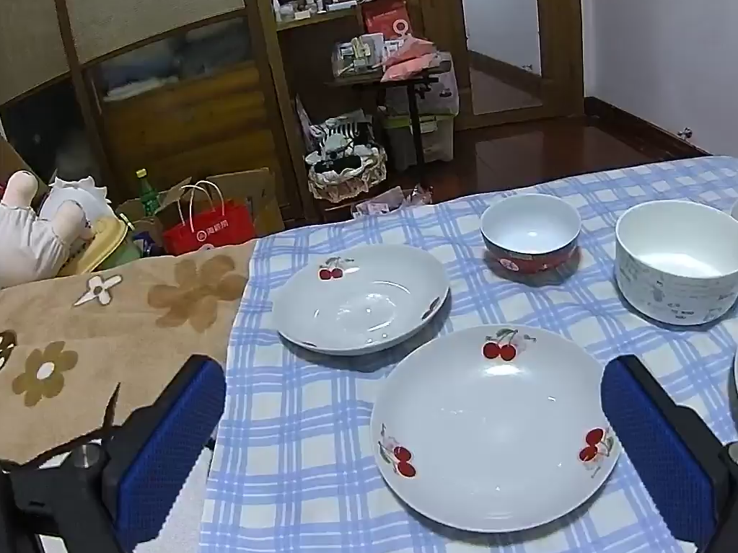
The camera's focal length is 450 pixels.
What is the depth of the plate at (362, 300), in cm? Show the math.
Real size: about 18.2 cm
Edge pixels: (277, 328), (444, 273)
Size in pixels = sqrt((444 - 277)^2 + (328 - 273)^2) = 176 px
Depth = focal length * real size / size in pixels = 450 * 18.2 / 176 = 46.5 cm
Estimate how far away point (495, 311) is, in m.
0.42
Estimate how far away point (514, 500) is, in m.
0.26
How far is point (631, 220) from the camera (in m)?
0.43
